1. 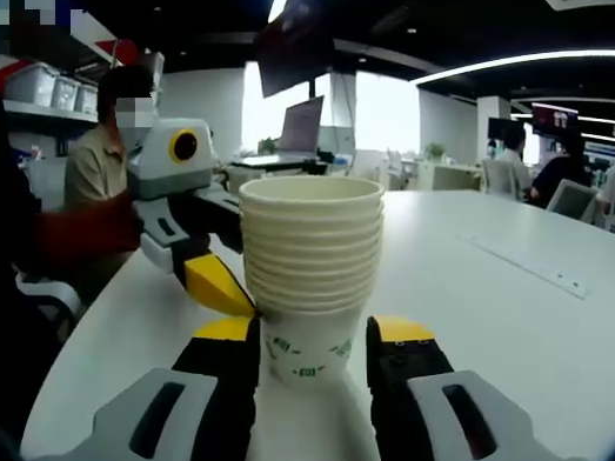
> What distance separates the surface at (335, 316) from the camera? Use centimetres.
11
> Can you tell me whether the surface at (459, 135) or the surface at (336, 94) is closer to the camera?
surface at (336, 94)
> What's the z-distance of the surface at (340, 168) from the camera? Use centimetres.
247
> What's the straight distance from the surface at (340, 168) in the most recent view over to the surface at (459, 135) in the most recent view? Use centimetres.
518
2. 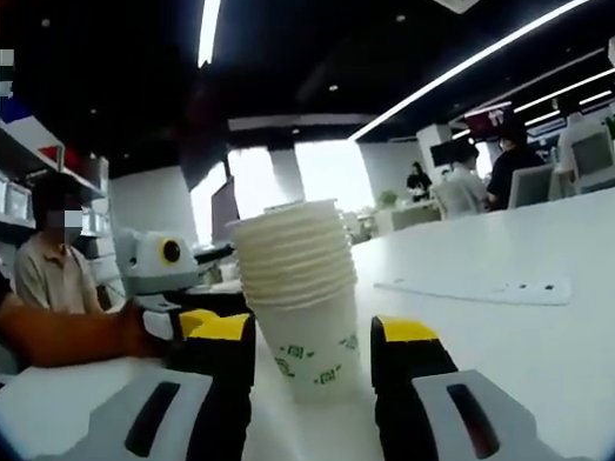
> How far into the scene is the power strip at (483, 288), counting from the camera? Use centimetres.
24
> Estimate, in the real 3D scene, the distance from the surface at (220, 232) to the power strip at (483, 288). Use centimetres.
97
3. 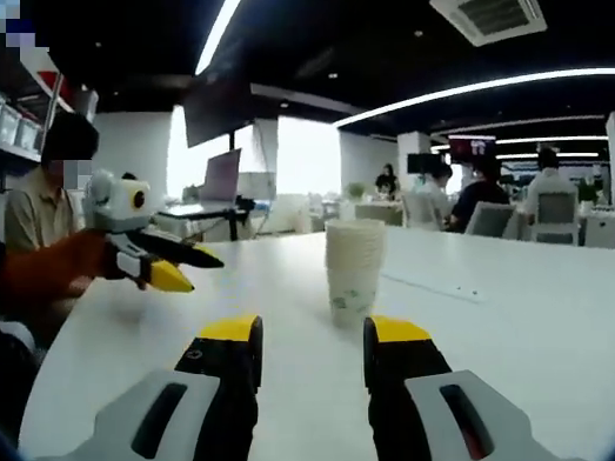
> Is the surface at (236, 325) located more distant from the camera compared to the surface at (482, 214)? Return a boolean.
False
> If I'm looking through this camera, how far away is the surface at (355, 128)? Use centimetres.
611
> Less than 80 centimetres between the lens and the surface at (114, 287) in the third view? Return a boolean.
True
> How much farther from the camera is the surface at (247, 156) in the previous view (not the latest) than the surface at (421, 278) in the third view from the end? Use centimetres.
470
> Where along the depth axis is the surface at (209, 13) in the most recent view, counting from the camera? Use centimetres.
172
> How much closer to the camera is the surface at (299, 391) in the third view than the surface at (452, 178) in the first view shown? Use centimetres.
323
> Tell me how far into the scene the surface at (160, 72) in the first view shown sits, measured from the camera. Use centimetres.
248
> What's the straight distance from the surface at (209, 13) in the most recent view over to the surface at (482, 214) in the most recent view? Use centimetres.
313
